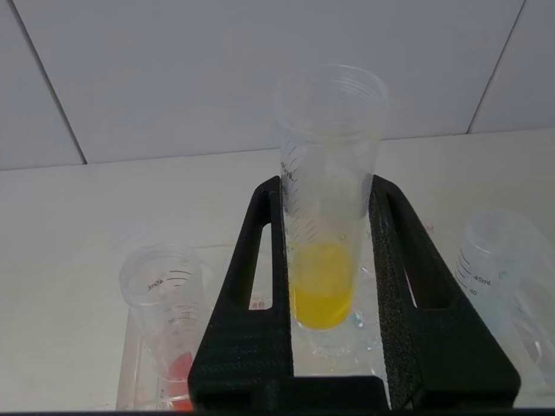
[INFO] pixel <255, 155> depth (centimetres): 39.2
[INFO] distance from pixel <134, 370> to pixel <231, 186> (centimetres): 17.3
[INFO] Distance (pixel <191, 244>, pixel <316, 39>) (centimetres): 19.8
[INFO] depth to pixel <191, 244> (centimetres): 31.9
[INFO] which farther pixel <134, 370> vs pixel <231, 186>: pixel <231, 186>
